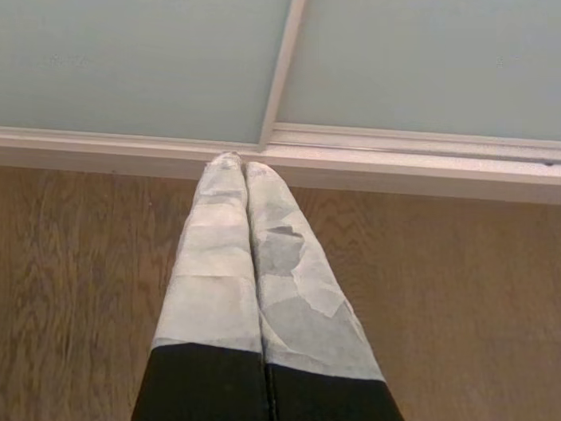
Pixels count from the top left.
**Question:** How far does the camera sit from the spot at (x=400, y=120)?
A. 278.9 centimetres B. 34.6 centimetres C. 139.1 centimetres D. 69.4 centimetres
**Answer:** D

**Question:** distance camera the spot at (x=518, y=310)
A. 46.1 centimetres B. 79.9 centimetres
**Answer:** B

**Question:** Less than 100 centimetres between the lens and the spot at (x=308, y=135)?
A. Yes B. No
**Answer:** A

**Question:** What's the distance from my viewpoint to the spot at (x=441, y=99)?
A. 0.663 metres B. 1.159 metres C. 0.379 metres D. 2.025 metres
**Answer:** A

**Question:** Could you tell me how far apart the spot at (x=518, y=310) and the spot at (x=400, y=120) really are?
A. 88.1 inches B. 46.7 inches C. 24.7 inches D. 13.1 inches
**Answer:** D

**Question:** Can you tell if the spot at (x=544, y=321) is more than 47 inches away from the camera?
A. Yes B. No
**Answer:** B

